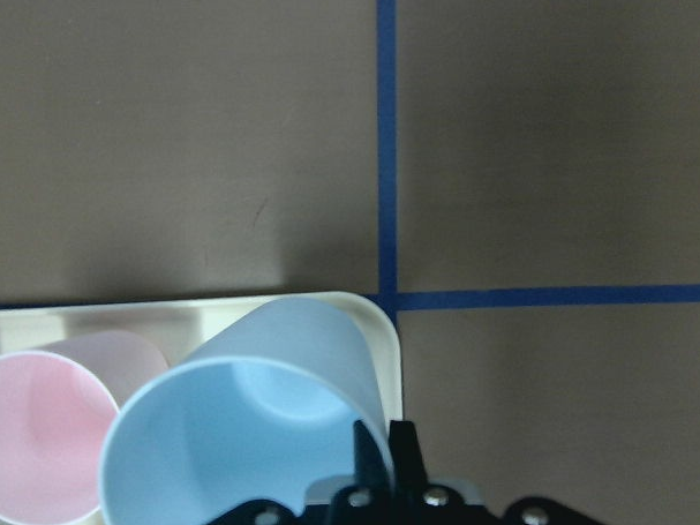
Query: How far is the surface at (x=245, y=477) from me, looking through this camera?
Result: 0.197 m
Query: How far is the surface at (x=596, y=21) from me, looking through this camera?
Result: 0.277 m
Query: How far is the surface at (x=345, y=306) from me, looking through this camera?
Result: 0.291 m
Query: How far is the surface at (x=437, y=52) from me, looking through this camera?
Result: 0.281 m
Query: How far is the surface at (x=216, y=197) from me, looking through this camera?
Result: 0.291 m
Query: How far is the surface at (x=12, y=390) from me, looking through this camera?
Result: 0.246 m
